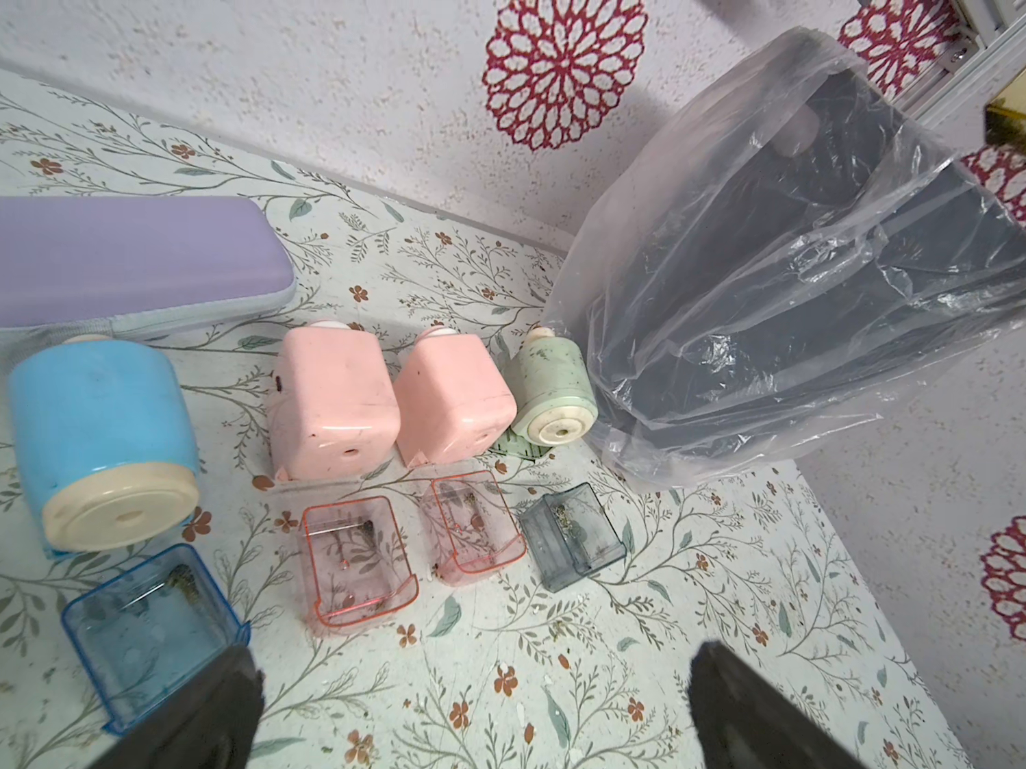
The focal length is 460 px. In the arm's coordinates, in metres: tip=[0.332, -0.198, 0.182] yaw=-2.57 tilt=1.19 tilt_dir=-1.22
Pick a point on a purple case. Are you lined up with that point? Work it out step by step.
Purple case: pixel (103, 262)
Going straight down, the gripper lands at: (311, 738)
Error right in the picture ≈ -0.157 m
Error up in the picture ≈ 0.185 m
Picture right, in the arm's axes = (cos(yaw), sin(yaw)) = (cos(-2.57), sin(-2.57)) = (-0.841, -0.541)
Picture up, in the arm's axes = (-sin(yaw), cos(yaw)) = (0.541, -0.841)
Move = error right * picture right + error up * picture up = -0.157 * (-0.841, -0.541) + 0.185 * (0.541, -0.841) = (0.232, -0.071) m
Goal = tip + move = (0.332, -0.198) + (0.232, -0.071) = (0.564, -0.269) m
Length of the move = sqrt(0.232^2 + (-0.071)^2) = 0.243 m
Lined up (within 0.02 m)? 0.243 >= 0.02, so no
